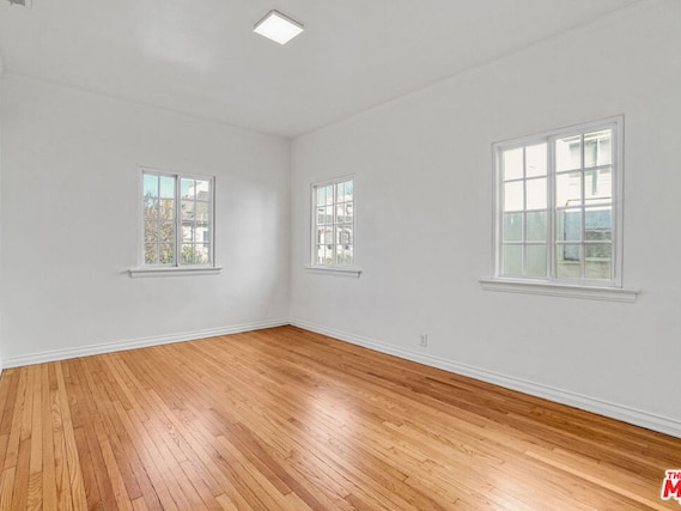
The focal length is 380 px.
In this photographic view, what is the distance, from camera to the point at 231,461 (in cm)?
212

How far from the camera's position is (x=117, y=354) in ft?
13.8

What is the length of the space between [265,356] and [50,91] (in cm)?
355

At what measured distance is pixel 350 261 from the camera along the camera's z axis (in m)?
4.98

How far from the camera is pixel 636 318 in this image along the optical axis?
266 cm

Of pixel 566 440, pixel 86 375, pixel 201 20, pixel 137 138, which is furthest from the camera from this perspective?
pixel 137 138

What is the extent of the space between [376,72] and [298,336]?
131 inches

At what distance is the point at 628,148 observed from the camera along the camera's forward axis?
8.75 feet

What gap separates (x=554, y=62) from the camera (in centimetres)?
302

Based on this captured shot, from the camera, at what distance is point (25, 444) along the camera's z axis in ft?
7.46

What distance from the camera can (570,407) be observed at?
2.89 metres

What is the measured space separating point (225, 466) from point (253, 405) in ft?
2.66

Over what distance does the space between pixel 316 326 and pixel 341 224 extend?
150 cm

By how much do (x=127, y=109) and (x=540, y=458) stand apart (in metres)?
5.09

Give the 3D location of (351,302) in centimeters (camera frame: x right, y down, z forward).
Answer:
(13, 60, 488)

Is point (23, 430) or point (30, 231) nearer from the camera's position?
point (23, 430)

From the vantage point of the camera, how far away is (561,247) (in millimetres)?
3056

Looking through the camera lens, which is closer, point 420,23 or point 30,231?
point 420,23

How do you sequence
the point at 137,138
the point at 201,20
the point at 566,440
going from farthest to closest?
the point at 137,138, the point at 201,20, the point at 566,440

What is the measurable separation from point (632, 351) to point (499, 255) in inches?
46.5

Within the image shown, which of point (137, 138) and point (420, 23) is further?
point (137, 138)

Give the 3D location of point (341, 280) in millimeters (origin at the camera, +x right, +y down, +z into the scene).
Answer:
(12, 331, 5012)

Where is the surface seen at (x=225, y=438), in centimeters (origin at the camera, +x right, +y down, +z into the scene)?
(-72, 114, 237)
